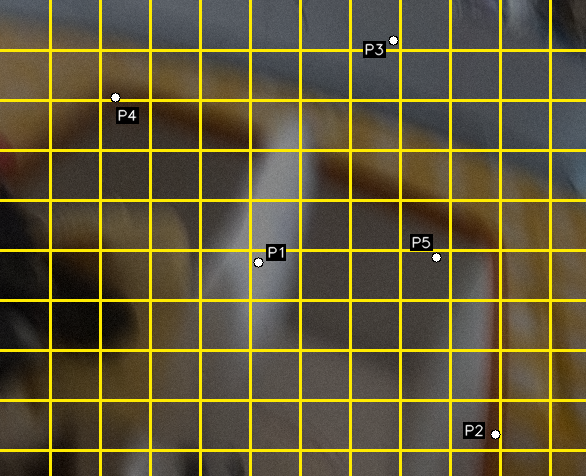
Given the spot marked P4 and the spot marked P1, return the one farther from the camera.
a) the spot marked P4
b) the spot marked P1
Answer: a) the spot marked P4
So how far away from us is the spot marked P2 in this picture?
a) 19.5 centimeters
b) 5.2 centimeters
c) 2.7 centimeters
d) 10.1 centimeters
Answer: a) 19.5 centimeters
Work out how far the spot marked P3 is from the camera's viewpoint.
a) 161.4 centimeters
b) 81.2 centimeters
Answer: a) 161.4 centimeters
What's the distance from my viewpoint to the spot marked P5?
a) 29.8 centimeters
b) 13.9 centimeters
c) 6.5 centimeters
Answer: a) 29.8 centimeters
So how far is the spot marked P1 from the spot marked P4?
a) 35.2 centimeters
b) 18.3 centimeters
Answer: b) 18.3 centimeters
